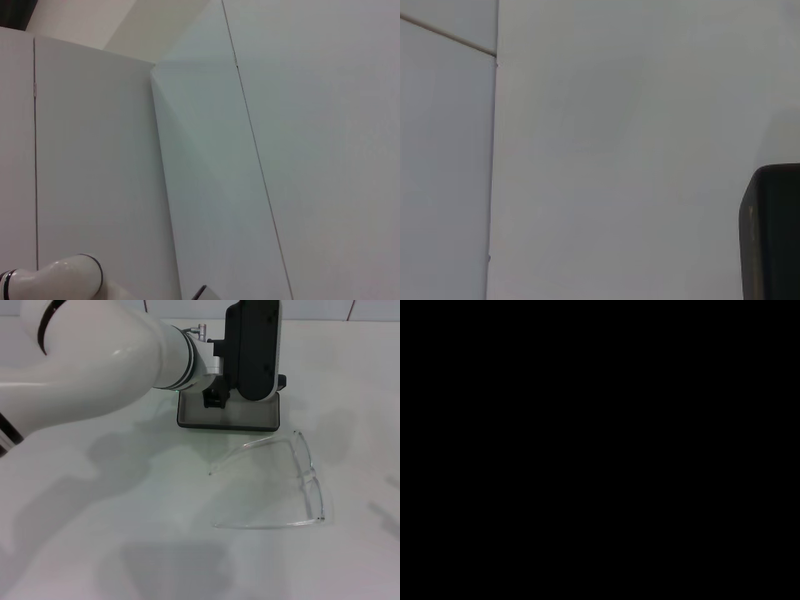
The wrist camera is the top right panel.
<question>Tell me the distance from the camera to the point at (515, 1). Use centimeters.</question>
<answer>It's about 46.3 cm away.</answer>
<question>Tell me the distance from the camera to the point at (458, 15). Use centimeters.</question>
<answer>It's about 42.1 cm away.</answer>
<question>Tell me the distance from the camera to the point at (622, 194). Use centimeters.</question>
<answer>It's about 37.1 cm away.</answer>
<question>Tell me the distance from the camera to the point at (621, 161). Use centimeters.</question>
<answer>It's about 37.6 cm away.</answer>
<question>Tell me the distance from the camera to the point at (701, 59). Use centimeters.</question>
<answer>It's about 35.3 cm away.</answer>
<question>Tell me the distance from the camera to the point at (453, 1). Use centimeters.</question>
<answer>It's about 41.9 cm away.</answer>
<question>Tell me the distance from the viewpoint to the point at (499, 168). Use centimeters.</question>
<answer>About 43.4 cm.</answer>
